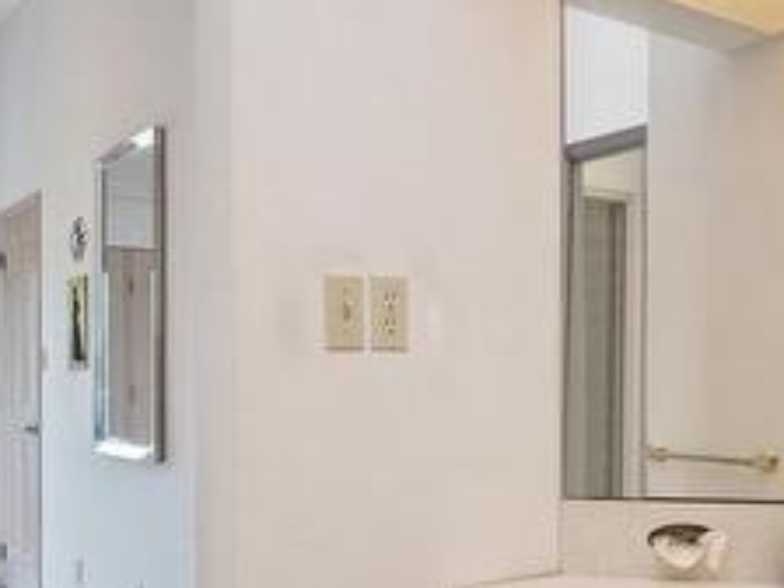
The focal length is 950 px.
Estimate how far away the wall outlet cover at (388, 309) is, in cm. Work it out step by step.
Opposite edges: (388, 275), (388, 352)
True size ≈ 12.7 cm
Size in pixels = 352 − 275 = 77 px
Distance = focal length × true size / size in pixels = 950 × 12.7 / 77 = 156.7 cm
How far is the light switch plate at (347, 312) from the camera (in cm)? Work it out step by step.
Opposite edges: (345, 273), (345, 351)
True size ≈ 12.6 cm
Size in pixels = 351 − 273 = 78 px
Distance = focal length × true size / size in pixels = 950 × 12.6 / 78 = 153.5 cm
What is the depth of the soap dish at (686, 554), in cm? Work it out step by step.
Opposite edges: (646, 546), (726, 546)
True size ≈ 14.4 cm
Size in pixels = 726 − 646 = 80 px
Distance = focal length × true size / size in pixels = 950 × 14.4 / 80 = 171.0 cm
